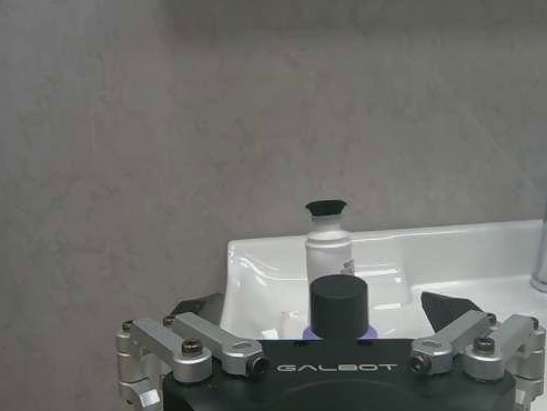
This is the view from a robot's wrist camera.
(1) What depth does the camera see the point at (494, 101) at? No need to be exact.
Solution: 53 centimetres.
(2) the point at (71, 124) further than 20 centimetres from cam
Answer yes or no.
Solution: Yes.
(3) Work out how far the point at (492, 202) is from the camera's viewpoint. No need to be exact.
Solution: 56 centimetres.
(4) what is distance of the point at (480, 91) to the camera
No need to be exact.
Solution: 53 centimetres.
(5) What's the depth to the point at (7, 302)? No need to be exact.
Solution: 56 centimetres.
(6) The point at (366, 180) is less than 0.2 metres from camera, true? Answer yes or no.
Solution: No.
